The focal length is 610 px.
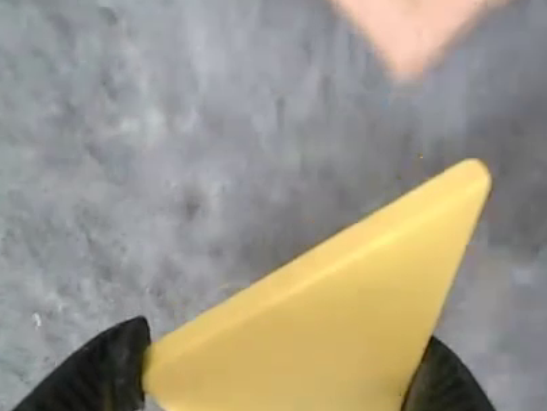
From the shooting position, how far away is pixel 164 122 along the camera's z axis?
128 millimetres

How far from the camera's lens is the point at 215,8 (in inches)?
4.64

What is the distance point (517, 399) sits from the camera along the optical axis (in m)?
0.17

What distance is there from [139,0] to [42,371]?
10.0 centimetres

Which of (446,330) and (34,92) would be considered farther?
(446,330)

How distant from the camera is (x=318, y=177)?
0.442ft

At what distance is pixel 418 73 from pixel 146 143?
5.7 cm

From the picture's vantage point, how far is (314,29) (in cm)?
12.0

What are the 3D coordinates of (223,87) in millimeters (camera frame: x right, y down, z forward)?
(-10, -24, 125)

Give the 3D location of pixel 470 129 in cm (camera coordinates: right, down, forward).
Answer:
(4.1, -1.6, 13.1)

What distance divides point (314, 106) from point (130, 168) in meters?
0.04

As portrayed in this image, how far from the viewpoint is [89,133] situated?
128 mm

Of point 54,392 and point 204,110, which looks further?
point 204,110

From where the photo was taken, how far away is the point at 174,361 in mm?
108

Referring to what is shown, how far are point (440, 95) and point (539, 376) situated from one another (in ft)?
0.28

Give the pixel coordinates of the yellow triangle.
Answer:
(323, 326)

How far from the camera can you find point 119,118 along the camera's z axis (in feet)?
0.42

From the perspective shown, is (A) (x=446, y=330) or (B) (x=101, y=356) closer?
(B) (x=101, y=356)
